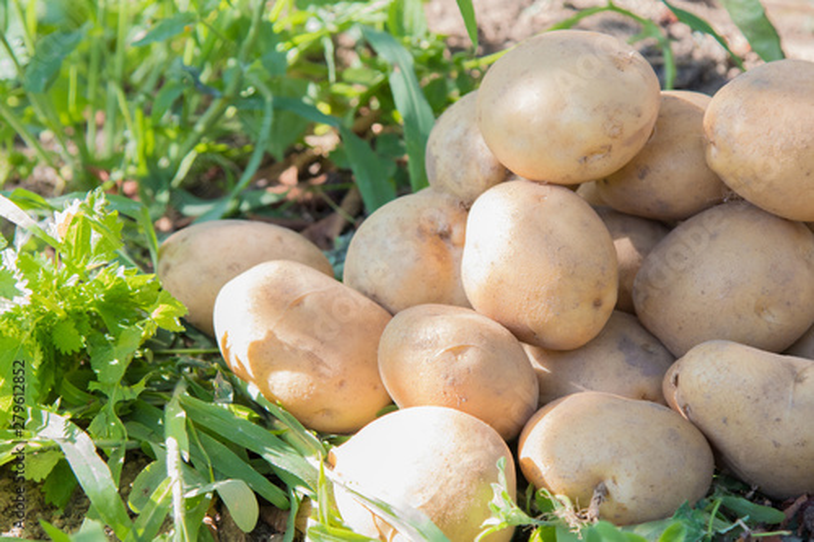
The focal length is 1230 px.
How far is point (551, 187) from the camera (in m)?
0.584
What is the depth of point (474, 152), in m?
0.617
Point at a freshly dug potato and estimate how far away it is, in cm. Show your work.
Location: (616, 456)
Edge pixels: (520, 437), (712, 474)
Size in pixels = √((712 - 520)² + (474 - 437)²) = 196 px
Actual size ≈ 8.5 cm
Distance from the camera = focal length · actual size / size in pixels = 1230 · 8.5 / 196 = 53.3 cm
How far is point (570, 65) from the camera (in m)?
0.570
